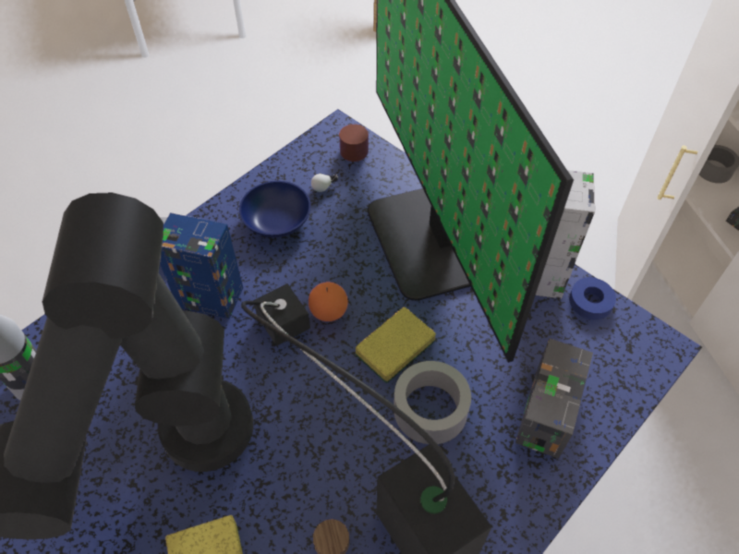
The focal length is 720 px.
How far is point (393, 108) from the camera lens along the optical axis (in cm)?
122.2

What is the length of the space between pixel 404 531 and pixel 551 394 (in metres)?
0.273

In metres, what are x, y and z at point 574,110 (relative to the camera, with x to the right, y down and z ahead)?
(0.734, -0.598, 2.574)

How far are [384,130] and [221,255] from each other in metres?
1.582

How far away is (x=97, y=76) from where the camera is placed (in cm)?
268.5

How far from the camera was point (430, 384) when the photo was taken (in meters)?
1.055

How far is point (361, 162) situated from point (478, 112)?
1.586 feet

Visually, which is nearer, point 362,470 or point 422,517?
point 422,517

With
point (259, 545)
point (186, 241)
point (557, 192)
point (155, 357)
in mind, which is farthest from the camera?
point (186, 241)

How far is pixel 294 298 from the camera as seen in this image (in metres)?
1.092

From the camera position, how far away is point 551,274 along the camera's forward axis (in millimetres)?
1101

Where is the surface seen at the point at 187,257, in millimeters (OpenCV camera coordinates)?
(-255, -28, 1009)

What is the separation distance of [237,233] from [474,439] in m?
0.528

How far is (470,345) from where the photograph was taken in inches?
43.21

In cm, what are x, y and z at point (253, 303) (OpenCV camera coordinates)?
(-16.3, 3.7, 100.6)

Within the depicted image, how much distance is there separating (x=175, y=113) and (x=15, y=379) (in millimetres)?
1750

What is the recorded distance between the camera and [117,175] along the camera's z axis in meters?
2.389

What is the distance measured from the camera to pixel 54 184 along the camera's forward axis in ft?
7.768

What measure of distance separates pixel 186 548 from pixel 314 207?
0.605 meters

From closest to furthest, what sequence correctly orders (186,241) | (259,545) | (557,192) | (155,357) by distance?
1. (557,192)
2. (155,357)
3. (259,545)
4. (186,241)

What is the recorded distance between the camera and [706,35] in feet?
5.390

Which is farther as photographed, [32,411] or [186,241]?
[186,241]

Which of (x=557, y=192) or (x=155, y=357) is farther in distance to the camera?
(x=155, y=357)
